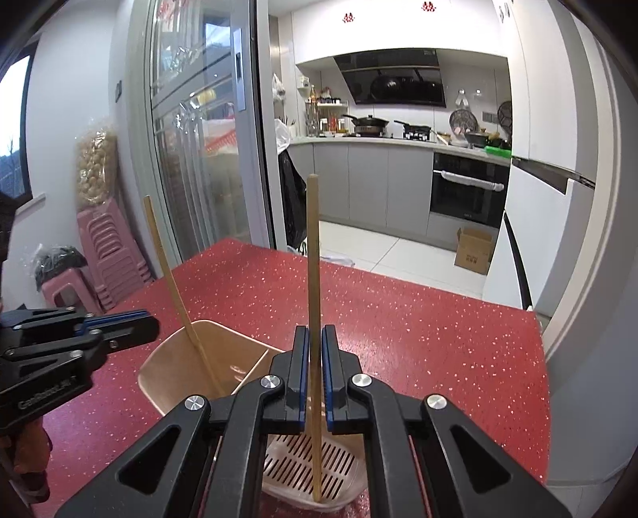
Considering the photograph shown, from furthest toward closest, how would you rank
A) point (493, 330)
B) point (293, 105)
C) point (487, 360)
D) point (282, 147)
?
point (293, 105), point (282, 147), point (493, 330), point (487, 360)

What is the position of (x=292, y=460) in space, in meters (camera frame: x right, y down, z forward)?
(-0.018, 0.164, 0.168)

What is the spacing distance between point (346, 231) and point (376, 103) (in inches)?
50.38

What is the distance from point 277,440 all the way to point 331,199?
82.15 inches

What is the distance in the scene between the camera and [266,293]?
0.42 meters

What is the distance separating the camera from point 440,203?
5.039 ft

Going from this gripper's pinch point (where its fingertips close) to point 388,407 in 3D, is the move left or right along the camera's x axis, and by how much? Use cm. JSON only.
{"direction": "right", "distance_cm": 2.2}

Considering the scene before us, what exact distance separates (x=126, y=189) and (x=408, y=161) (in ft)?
6.10

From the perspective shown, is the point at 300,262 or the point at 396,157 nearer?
the point at 300,262

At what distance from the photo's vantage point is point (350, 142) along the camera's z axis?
173.2cm

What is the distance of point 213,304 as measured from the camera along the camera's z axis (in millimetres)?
403

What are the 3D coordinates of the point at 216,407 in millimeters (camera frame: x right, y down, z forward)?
(-31, 44, 67)

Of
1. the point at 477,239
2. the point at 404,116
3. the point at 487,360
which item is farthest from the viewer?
the point at 404,116

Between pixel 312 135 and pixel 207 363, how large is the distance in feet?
7.87

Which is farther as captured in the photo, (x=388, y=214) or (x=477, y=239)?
(x=388, y=214)

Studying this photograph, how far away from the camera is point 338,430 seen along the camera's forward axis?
6.7 cm

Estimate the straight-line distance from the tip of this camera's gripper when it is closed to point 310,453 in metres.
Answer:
0.13

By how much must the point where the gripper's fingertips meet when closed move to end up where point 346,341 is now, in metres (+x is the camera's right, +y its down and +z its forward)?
(0.044, 0.056, 0.188)

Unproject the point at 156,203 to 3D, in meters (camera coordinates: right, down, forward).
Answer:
(-0.718, -0.315, 0.928)

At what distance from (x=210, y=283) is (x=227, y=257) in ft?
0.36

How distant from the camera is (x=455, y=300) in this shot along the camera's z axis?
1.217ft

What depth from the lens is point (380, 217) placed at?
1.90m

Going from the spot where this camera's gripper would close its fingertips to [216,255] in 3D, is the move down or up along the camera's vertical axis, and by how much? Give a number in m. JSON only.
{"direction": "up", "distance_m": 0.079}

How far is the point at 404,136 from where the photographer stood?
1.67 meters

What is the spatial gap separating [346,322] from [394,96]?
222.8 centimetres

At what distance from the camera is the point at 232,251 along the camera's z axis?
1.928 feet

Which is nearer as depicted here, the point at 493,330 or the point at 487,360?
the point at 487,360
